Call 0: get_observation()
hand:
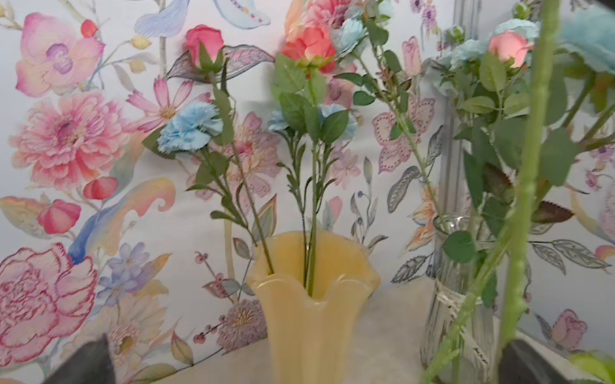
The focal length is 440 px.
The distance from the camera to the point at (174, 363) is 672 millimetres.
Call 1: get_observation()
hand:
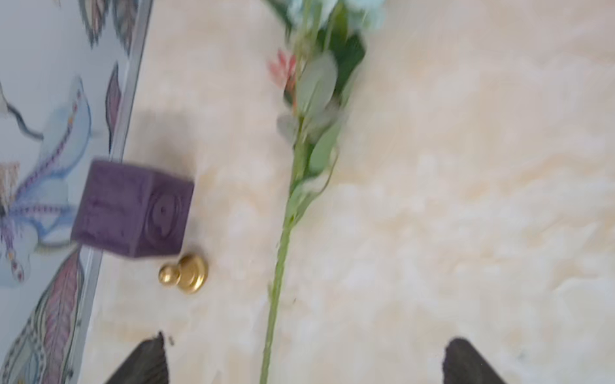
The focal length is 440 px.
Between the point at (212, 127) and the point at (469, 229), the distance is 201 millimetres.
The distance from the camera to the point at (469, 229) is 282 millimetres.
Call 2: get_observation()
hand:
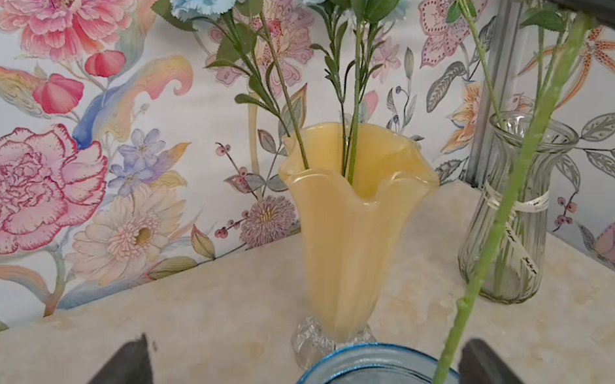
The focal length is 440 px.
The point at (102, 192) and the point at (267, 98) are 227 millimetres apart.
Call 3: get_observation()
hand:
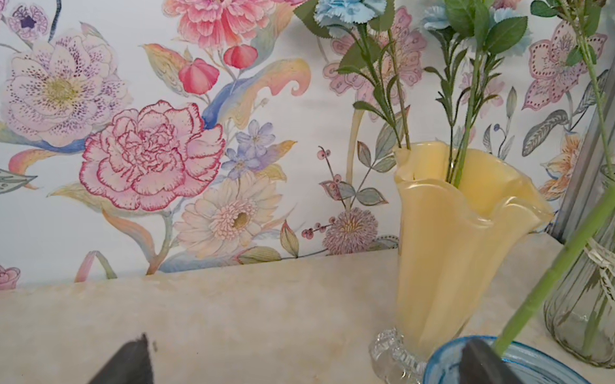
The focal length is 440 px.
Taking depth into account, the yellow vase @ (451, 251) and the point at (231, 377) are 246 millimetres apart.
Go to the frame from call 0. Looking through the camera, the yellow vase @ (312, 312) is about 442 millimetres away.
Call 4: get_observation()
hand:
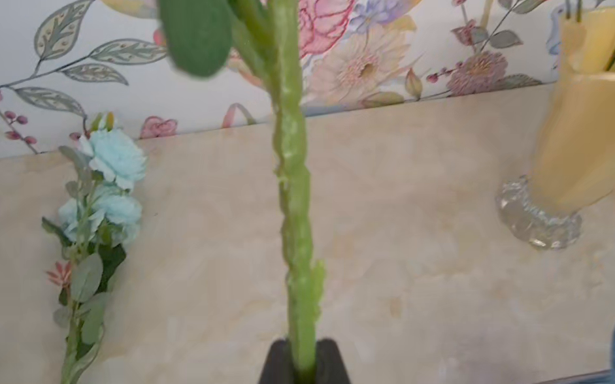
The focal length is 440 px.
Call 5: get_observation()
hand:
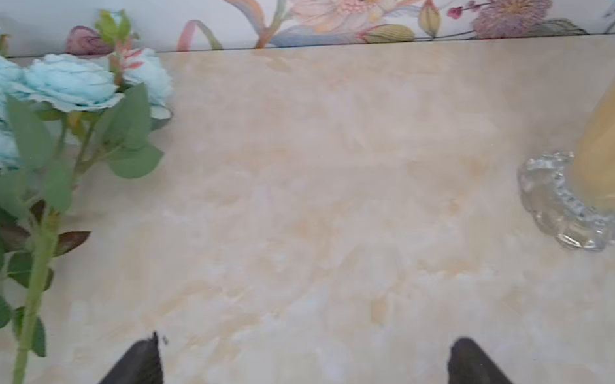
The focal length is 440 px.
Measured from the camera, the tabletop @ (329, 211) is 378 millimetres away.
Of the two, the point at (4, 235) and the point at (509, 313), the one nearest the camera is the point at (4, 235).
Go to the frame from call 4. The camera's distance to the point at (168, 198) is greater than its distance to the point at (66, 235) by 84 millimetres.
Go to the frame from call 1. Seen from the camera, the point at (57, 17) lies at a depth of 385 millimetres.
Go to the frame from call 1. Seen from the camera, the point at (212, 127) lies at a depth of 346 millimetres.
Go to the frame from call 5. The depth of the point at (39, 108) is 300 millimetres.
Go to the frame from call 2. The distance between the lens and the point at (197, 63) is 495 millimetres.
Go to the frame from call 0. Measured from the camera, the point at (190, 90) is 577 millimetres away.
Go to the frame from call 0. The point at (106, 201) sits 554 millimetres from the camera.
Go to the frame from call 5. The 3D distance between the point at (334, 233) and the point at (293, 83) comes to 148 millimetres.
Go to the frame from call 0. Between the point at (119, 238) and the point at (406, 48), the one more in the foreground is the point at (119, 238).
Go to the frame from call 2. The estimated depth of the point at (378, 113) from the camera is 695 millimetres.
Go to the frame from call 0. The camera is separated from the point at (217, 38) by 539 millimetres.
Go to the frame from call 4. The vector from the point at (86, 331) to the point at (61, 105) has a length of 242 millimetres.
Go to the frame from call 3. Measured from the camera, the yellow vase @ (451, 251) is 393 millimetres away.
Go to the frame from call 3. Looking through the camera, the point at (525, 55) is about 659 millimetres away.
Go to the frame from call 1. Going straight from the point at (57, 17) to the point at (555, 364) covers 455 millimetres.
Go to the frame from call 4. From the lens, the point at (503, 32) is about 562 millimetres away.
